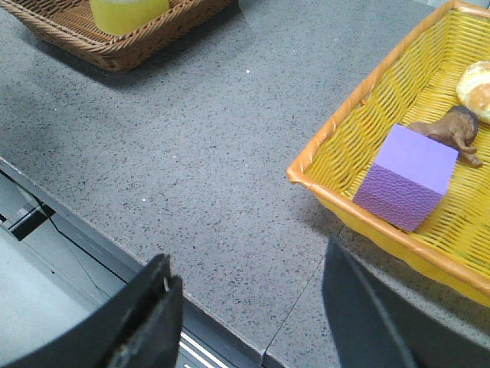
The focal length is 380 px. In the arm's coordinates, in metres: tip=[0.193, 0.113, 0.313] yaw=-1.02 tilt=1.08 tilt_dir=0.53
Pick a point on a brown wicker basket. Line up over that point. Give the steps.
Brown wicker basket: pixel (112, 54)
Where the gripper would land: below the image
Gap right in the image ≈ -0.150 m
Gap up in the image ≈ 0.342 m
Image right, in the arm's axes = (cos(yaw), sin(yaw)) = (cos(-1.02), sin(-1.02)) = (0.523, -0.852)
Image up, in the arm's axes = (-sin(yaw), cos(yaw)) = (0.852, 0.523)
Move = gap right × image right + gap up × image up = -0.150 × (0.523, -0.852) + 0.342 × (0.852, 0.523) = (0.213, 0.307) m
Target = tip + move = (0.193, 0.113) + (0.213, 0.307) = (0.406, 0.420) m
Distance to move = √(0.213² + 0.307²) = 0.374 m
Already lined up (within 0.02 m)? 0.374 ≥ 0.02, so no
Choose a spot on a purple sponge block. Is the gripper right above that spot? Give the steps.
Purple sponge block: pixel (406, 183)
Where the gripper would land: below the image
Gap right in the image ≈ 0.132 m
Gap up in the image ≈ 0.146 m
Image right, in the arm's axes = (cos(yaw), sin(yaw)) = (cos(-1.02), sin(-1.02)) = (0.523, -0.852)
Image up, in the arm's axes = (-sin(yaw), cos(yaw)) = (0.852, 0.523)
Move = gap right × image right + gap up × image up = 0.132 × (0.523, -0.852) + 0.146 × (0.852, 0.523) = (0.193, -0.036) m
Target = tip + move = (0.193, 0.113) + (0.193, -0.036) = (0.386, 0.077) m
Distance to move = √(0.193² + (-0.036)²) = 0.196 m
Lined up (within 0.02 m)? 0.196 ≥ 0.02, so no
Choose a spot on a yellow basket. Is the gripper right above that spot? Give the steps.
Yellow basket: pixel (410, 87)
Where the gripper would land: below the image
Gap right in the image ≈ 0.203 m
Gap up in the image ≈ 0.328 m
Image right, in the arm's axes = (cos(yaw), sin(yaw)) = (cos(-1.02), sin(-1.02)) = (0.523, -0.852)
Image up, in the arm's axes = (-sin(yaw), cos(yaw)) = (0.852, 0.523)
Move = gap right × image right + gap up × image up = 0.203 × (0.523, -0.852) + 0.328 × (0.852, 0.523) = (0.386, -0.001) m
Target = tip + move = (0.193, 0.113) + (0.386, -0.001) = (0.579, 0.112) m
Distance to move = √(0.386² + (-0.001)²) = 0.386 m
Lined up (within 0.02 m)? 0.386 ≥ 0.02, so no
